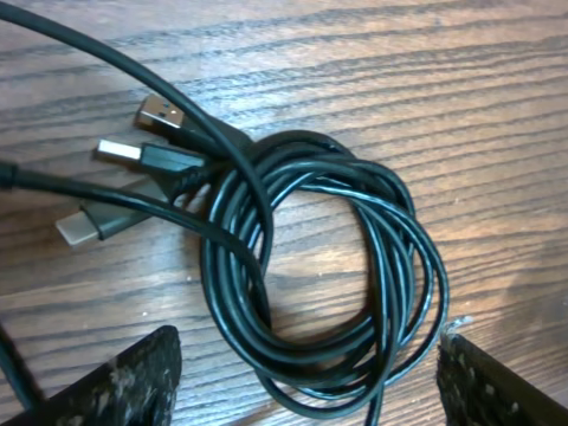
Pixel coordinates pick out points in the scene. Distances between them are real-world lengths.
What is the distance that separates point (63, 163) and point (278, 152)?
7.1 centimetres

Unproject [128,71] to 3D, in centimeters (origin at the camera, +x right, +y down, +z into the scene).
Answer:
(-5.2, -4.8, 13.3)

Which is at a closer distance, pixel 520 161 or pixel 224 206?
pixel 224 206

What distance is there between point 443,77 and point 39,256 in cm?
18.5

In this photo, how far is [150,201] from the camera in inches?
4.44

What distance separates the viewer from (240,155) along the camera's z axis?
0.424ft

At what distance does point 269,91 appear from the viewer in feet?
0.506

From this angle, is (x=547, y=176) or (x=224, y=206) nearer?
(x=224, y=206)

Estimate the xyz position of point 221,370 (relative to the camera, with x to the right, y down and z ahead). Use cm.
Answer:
(-2.4, 6.3, 15.5)

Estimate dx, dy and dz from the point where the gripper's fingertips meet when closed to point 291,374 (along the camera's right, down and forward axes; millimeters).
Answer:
(-4, 30, 58)

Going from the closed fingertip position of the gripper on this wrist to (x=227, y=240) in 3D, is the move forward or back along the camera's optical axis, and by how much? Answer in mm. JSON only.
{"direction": "forward", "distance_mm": 33}

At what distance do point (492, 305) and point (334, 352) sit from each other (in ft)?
0.344

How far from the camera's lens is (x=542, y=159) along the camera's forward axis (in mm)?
212

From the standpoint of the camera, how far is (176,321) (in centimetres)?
14.8

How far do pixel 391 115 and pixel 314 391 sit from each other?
126 mm

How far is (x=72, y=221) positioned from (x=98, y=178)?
0.024 metres

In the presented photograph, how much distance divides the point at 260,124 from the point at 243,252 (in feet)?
0.174

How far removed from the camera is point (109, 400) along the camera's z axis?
0.222 feet

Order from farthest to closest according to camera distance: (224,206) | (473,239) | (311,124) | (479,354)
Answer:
(473,239), (311,124), (224,206), (479,354)

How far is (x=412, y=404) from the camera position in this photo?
0.189 meters

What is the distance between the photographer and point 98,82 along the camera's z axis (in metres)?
0.135

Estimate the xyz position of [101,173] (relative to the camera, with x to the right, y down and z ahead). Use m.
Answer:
(-0.062, -0.014, 0.136)

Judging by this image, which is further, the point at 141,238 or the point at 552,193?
the point at 552,193

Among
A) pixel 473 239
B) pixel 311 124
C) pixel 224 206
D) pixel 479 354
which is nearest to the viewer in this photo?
pixel 479 354

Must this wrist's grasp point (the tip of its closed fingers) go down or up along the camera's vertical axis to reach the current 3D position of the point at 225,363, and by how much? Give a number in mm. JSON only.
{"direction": "down", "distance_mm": 26}

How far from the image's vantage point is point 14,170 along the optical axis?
0.128 metres

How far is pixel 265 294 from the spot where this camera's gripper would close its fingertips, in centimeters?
5.3
